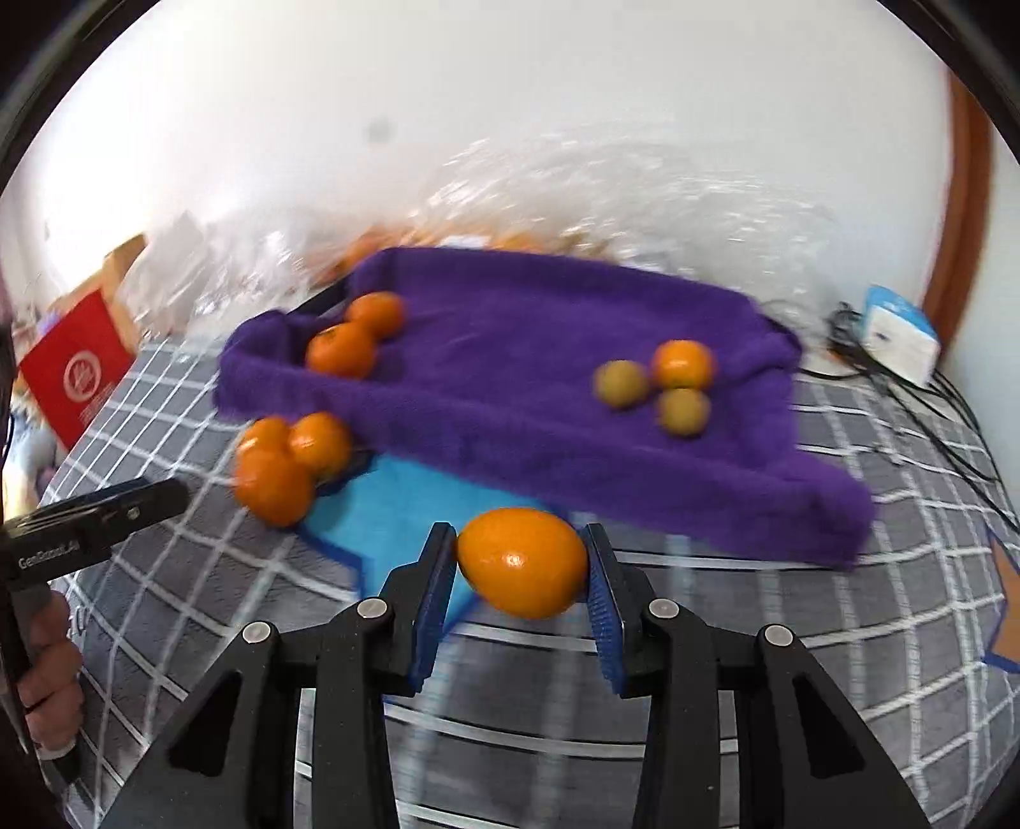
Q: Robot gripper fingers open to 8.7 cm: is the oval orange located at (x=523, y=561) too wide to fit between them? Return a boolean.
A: False
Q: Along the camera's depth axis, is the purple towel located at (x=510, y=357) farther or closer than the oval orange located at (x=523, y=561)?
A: farther
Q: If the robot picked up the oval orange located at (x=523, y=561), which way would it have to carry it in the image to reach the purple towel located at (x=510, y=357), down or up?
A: up
